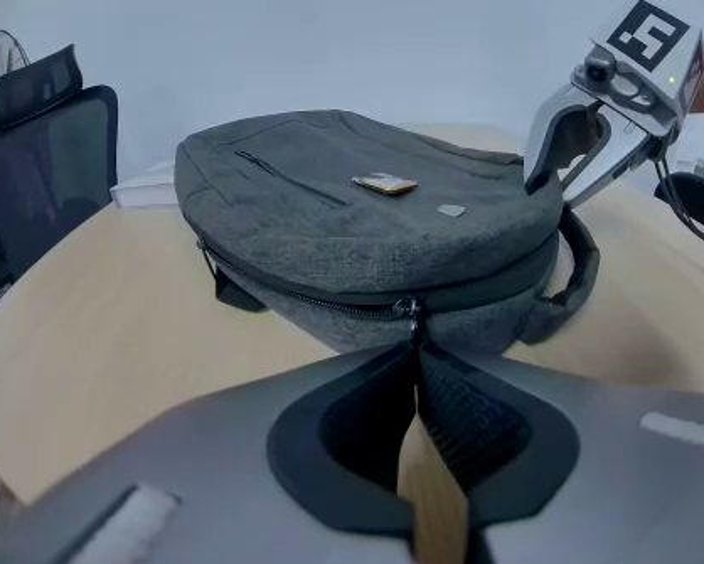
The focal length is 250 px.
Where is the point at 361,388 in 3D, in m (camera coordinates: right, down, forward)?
(0.002, 0.034, 0.081)

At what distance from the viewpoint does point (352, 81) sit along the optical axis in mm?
672

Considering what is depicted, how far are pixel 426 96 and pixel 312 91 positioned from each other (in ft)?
1.29

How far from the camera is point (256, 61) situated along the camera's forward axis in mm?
639

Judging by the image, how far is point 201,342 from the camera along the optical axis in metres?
0.17

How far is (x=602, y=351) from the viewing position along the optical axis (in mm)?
115

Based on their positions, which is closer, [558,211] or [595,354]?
[595,354]

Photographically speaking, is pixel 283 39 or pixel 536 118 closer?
pixel 536 118

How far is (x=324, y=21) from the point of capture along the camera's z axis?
54.4cm

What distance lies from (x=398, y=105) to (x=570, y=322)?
33.51 inches

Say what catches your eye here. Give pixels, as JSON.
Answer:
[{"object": "carry handle", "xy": [586, 278]}]

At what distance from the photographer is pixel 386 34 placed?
0.56 m

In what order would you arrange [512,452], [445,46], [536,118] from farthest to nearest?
[445,46] → [536,118] → [512,452]

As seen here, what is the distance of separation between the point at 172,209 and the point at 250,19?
0.75 meters

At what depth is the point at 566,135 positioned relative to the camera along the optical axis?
0.500ft

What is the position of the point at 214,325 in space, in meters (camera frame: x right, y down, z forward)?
(-0.095, 0.032, 0.176)

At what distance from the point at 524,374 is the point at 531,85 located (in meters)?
1.07

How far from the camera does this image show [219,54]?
2.036 ft
